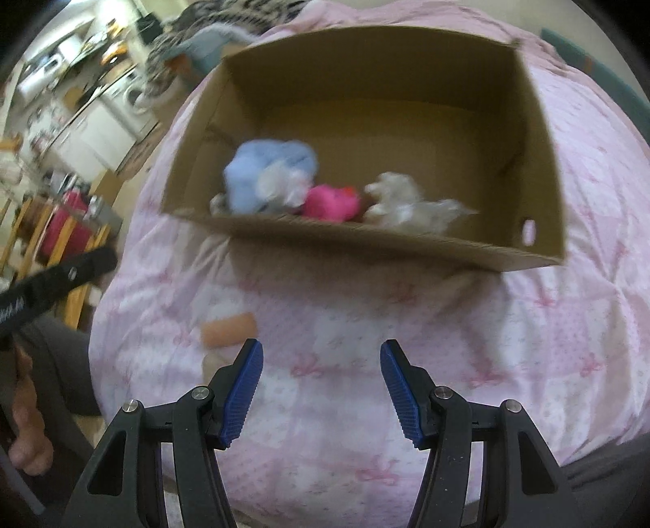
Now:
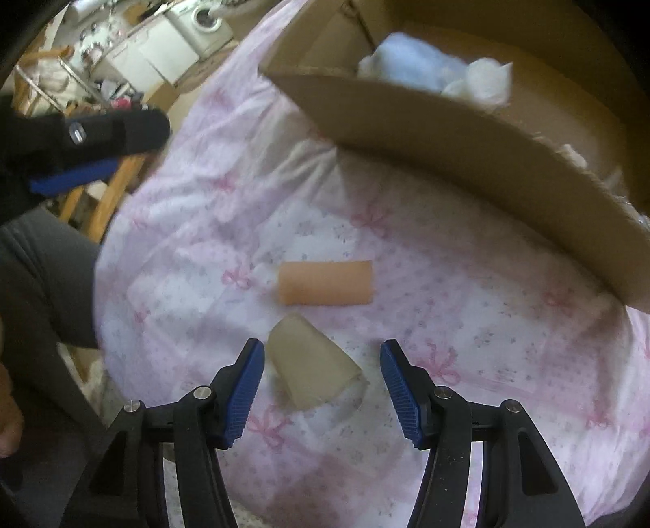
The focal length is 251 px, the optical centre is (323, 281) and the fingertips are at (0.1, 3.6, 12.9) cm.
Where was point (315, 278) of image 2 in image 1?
[223, 329]
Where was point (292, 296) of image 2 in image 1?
[213, 343]
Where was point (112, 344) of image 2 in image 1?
[109, 404]
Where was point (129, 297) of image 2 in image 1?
[117, 367]
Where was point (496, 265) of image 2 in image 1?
[335, 290]
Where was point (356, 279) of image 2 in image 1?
[245, 324]
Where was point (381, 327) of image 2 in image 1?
[265, 350]
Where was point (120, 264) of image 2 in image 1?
[105, 345]
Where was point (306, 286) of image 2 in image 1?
[219, 335]
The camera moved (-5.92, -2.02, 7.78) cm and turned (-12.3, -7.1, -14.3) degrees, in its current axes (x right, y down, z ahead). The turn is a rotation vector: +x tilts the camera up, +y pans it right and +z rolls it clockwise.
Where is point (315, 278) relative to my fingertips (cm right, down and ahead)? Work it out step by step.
Match in image 1: (223, 329)
Lens distortion: too large to triangulate
Depth ≈ 13.1 cm
Right of the camera = (x - centre x) × depth / focal length = (315 - 323) × 13.1 / 251 = -0.4 cm
Down from the camera = (y - centre y) × depth / focal length = (278 - 281) × 13.1 / 251 = -0.2 cm
Offset = (right, down, depth) - fingertips = (-0.4, -0.2, 13.1) - (0.1, 3.6, 12.9) = (-0.5, -3.8, 0.2) cm
Is that point where the fingertips would close? no
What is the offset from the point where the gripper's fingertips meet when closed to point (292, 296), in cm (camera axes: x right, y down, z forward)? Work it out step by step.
Match in image 1: (213, 343)
Lens distortion: too large to triangulate
Depth ≈ 13.1 cm
Right of the camera = (x - centre x) × depth / focal length = (292 - 323) × 13.1 / 251 = -1.6 cm
Down from the camera = (y - centre y) × depth / focal length = (296 - 281) × 13.1 / 251 = 0.8 cm
Offset = (right, down, depth) - fingertips = (-1.6, 0.8, 13.1) - (0.1, 3.6, 12.9) = (-1.7, -2.8, 0.2) cm
Is that point where the fingertips would close? no
